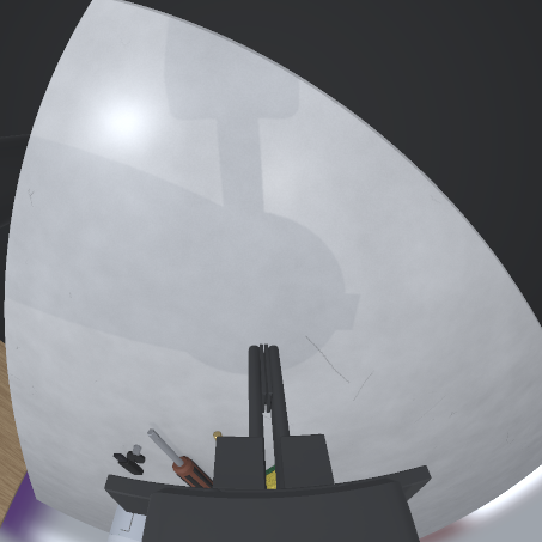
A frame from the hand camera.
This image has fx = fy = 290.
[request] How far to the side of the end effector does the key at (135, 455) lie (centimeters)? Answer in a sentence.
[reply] With respect to the gripper tips, the lateral displacement of the key at (135, 455) is 12.9 cm left.
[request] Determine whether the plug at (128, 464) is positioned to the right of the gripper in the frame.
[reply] No
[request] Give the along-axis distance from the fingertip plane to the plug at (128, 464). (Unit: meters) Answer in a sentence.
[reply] Ignoring sideways offset, the plug at (128, 464) is ahead of the fingertips along the gripper's axis by 0.034 m.
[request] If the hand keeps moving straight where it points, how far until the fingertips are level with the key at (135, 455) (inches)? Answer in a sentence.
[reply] Measured along the approach axis, the fingertips are short of the key at (135, 455) by 1.5 in.
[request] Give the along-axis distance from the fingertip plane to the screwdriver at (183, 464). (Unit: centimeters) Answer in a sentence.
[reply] The approach depth from the fingertips to the screwdriver at (183, 464) is about 2.7 cm.
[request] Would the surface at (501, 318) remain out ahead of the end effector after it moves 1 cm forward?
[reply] Yes
